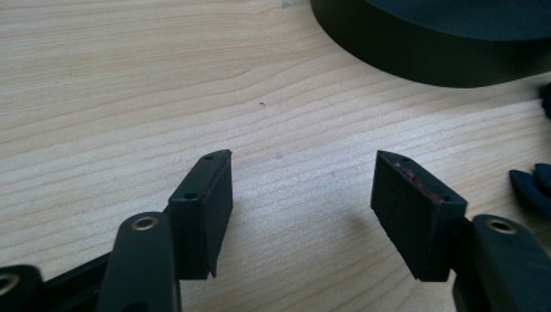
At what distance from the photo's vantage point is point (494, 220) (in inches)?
2.47

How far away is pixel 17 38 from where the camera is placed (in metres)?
0.154

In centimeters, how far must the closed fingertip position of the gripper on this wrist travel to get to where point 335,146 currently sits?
2.6

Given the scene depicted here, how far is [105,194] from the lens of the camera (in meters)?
0.111

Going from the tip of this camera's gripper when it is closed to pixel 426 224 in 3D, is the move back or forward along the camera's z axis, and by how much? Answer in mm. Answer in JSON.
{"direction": "back", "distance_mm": 45}

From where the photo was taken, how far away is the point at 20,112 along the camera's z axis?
0.129m

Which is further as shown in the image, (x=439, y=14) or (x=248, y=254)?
(x=439, y=14)

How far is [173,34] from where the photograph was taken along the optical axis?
0.533ft

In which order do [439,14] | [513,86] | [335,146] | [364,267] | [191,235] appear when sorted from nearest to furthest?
[191,235] < [364,267] < [335,146] < [513,86] < [439,14]

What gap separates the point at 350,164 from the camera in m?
0.124

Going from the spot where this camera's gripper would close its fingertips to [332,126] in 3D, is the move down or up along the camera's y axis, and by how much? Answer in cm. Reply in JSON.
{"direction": "up", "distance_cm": 2.1}

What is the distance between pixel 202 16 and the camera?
173 millimetres

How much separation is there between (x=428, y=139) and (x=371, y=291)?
0.249 feet

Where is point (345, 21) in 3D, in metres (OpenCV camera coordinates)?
(0.037, -0.073, 0.152)

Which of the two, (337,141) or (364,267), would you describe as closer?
(364,267)

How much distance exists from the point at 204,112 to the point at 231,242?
63mm

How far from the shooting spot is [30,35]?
156mm

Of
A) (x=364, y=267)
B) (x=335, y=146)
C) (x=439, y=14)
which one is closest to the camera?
(x=364, y=267)

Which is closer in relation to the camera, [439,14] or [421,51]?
[421,51]

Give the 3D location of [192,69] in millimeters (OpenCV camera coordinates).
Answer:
(-44, -46, 149)

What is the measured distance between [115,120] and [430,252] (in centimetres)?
13.4

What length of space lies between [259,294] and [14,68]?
16.4cm

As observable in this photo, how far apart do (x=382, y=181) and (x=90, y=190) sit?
0.110m

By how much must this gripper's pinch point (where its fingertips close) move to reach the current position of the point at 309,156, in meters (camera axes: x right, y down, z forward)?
(0.006, -0.007, 0.011)

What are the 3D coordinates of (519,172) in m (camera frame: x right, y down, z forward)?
(0.106, 0.007, 0.122)

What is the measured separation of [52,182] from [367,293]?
12.8cm

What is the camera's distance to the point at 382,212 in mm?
91
